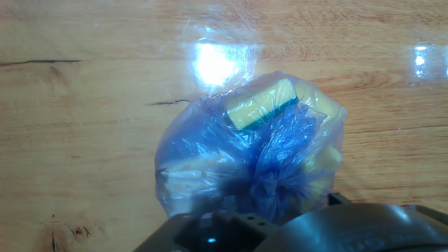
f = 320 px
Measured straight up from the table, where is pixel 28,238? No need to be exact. about 0 in
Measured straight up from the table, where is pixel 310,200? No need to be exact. about 3 in
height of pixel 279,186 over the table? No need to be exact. about 5 in
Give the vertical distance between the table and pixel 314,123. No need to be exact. about 4 in
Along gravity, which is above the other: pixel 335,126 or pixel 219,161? pixel 219,161
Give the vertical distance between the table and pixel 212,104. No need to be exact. about 3 in
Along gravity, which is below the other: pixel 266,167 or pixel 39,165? pixel 39,165
